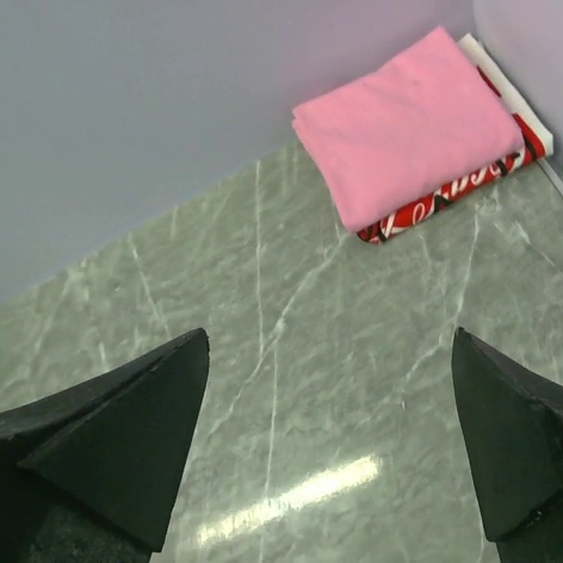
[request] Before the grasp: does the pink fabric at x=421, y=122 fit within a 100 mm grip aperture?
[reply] no
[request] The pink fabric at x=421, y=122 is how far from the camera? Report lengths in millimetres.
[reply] 580 mm
